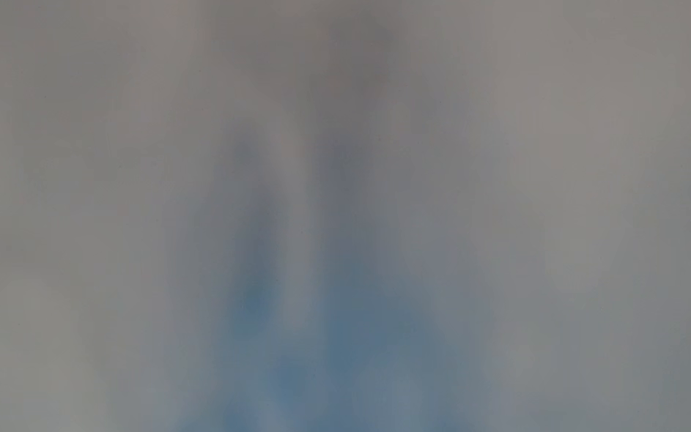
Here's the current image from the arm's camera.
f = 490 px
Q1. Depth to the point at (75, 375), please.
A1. Roughly 11.4 cm.

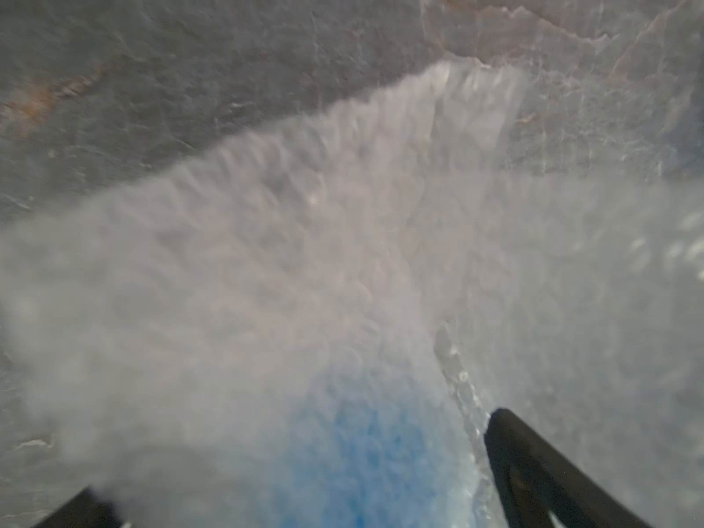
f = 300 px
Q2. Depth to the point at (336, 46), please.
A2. Roughly 11.9 cm.

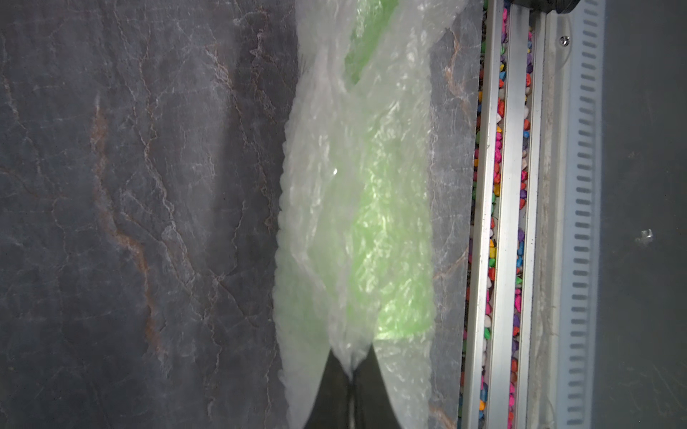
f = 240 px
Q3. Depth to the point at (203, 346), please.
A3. Roughly 17.5 cm.

